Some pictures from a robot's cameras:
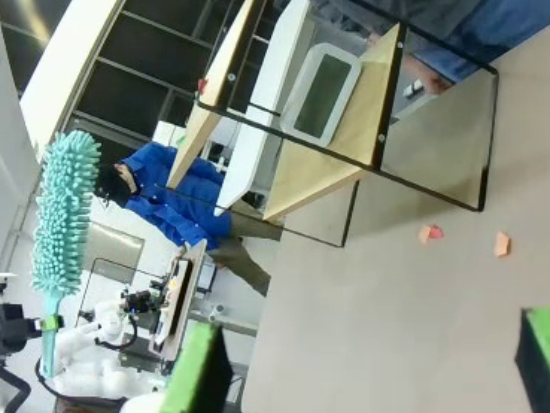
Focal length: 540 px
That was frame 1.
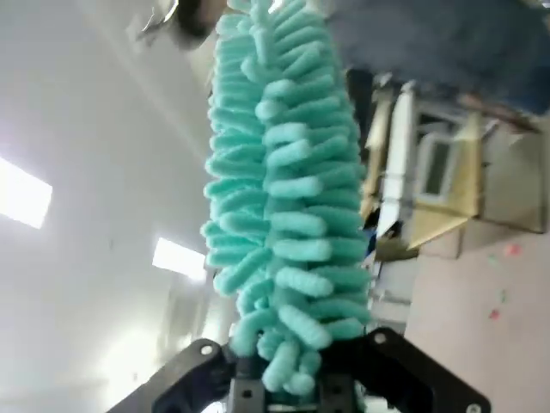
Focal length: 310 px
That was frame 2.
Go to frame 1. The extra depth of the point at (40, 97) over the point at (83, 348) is 7.5 ft.
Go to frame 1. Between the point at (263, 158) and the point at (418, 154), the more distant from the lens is the point at (263, 158).
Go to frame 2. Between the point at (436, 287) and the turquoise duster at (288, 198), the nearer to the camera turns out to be the turquoise duster at (288, 198).
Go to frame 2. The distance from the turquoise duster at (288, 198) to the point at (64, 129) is 5.6 ft.
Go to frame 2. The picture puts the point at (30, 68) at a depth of 3.3 ft.
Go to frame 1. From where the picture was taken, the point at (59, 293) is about 2.8 ft away.
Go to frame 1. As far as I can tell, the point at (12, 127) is 13.6 ft from the camera.
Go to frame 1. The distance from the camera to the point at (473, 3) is 2.4 ft.
